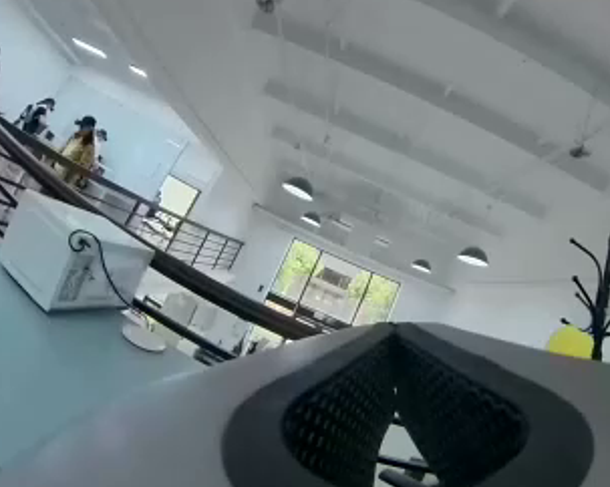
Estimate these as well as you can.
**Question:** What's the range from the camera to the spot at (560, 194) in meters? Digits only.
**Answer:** 3.56

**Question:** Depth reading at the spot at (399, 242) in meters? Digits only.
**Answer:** 7.42

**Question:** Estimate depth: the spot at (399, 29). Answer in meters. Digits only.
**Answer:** 2.54

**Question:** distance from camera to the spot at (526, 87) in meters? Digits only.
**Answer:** 2.31

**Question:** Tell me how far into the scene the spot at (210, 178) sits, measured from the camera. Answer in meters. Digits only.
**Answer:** 6.03

